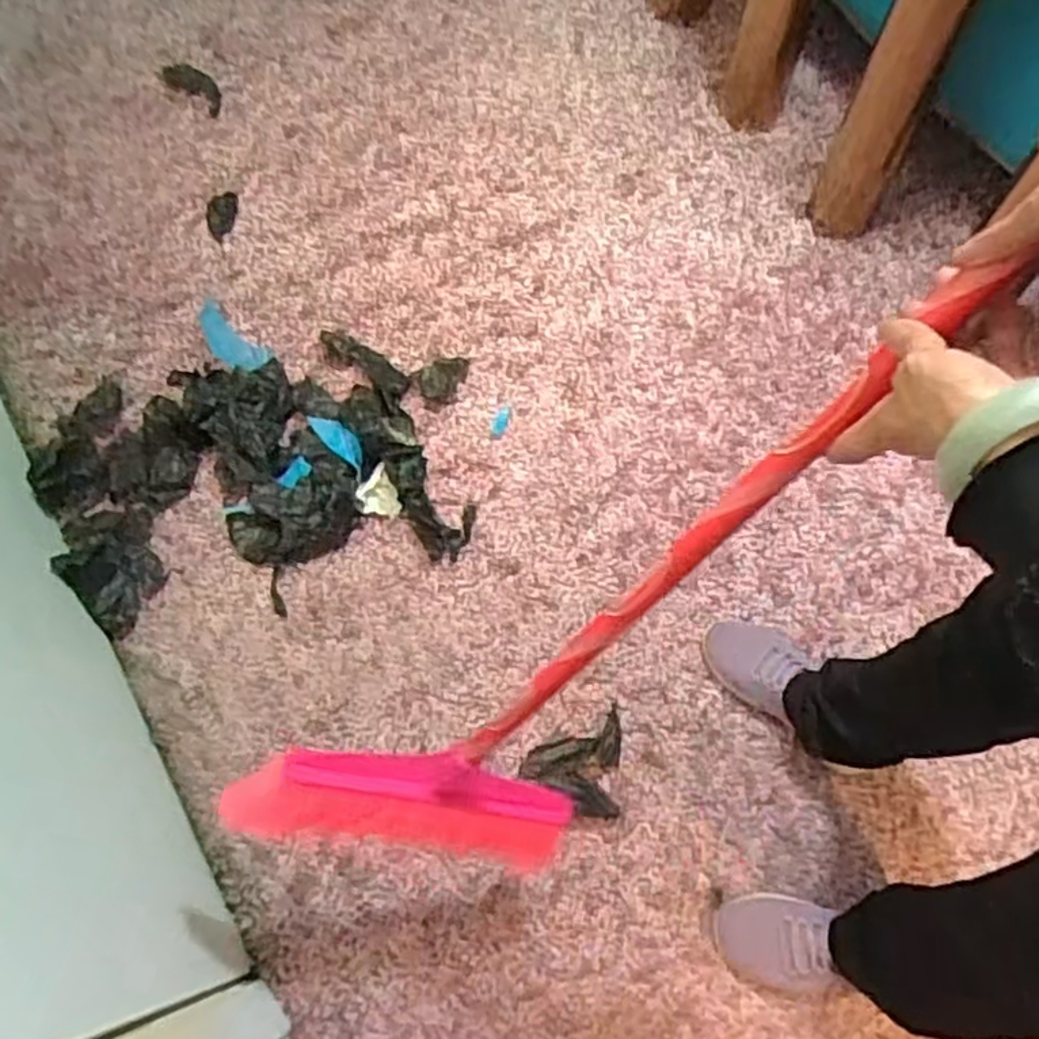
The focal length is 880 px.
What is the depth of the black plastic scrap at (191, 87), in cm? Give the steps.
Edges: (162, 67), (221, 107)
Real size: about 11.6 cm
Size in pixels = sqrt((221 - 162)^2 + (107 - 67)^2) = 71 px
Distance from the camera = focal length * real size / size in pixels = 880 * 11.6 / 71 = 143.8 cm
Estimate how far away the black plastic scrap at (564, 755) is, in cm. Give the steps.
Edges: (614, 702), (614, 820)
Real size: about 14.3 cm
Size in pixels = 820 - 702 = 118 px
Distance from the camera = focal length * real size / size in pixels = 880 * 14.3 / 118 = 106.6 cm
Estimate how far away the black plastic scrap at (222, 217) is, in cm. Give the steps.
Edges: (226, 191), (221, 243)
Real size: about 8.1 cm
Size in pixels = sqrt((226 - 221)^2 + (243 - 191)^2) = 52 px
Distance from the camera = focal length * real size / size in pixels = 880 * 8.1 / 52 = 137.1 cm
